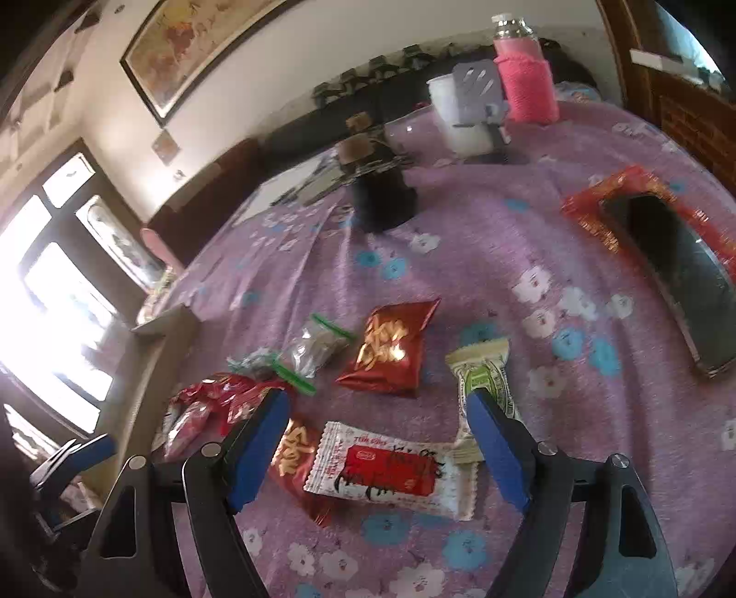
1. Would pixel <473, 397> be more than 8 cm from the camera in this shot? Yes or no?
Yes.
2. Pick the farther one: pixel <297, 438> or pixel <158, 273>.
Pixel <158, 273>.
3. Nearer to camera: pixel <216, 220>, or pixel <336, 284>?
Pixel <336, 284>.
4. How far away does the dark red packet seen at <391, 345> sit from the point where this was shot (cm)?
15.8 cm.
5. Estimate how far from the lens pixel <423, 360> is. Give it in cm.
16.3 cm.
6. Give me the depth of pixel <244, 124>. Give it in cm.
150.3 cm.
